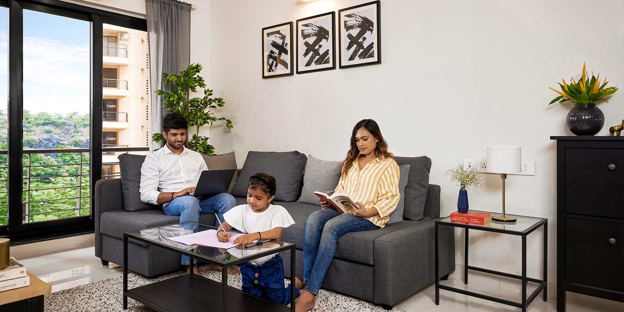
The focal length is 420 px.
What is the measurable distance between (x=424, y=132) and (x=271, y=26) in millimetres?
1955

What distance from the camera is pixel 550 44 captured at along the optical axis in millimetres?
2699

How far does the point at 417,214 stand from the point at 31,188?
3.36 m

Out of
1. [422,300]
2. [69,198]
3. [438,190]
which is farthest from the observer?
[69,198]

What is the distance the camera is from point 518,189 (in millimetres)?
2824

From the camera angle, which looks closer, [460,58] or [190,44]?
[460,58]

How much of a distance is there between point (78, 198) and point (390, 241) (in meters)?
3.16

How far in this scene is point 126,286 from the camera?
2.35 m

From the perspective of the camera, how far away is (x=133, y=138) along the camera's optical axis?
14.5 ft

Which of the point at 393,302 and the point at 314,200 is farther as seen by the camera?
the point at 314,200

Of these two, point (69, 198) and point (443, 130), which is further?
point (69, 198)

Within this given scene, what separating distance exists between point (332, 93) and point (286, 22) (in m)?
0.92

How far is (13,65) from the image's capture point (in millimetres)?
3584

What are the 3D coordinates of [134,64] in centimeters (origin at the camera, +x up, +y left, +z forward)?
(95, 185, 441)

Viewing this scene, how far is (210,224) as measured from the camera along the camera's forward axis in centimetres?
329

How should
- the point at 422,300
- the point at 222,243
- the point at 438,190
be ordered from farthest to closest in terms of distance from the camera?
1. the point at 438,190
2. the point at 422,300
3. the point at 222,243

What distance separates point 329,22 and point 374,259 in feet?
7.33

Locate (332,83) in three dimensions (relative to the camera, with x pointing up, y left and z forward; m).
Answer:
(0.64, -0.19, 3.77)

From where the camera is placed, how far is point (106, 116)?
13.7 feet

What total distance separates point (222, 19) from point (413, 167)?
9.56 ft

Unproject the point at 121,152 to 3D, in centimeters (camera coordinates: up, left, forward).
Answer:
(3, 194, 433)

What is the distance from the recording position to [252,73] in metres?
4.43

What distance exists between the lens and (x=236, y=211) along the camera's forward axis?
221 cm
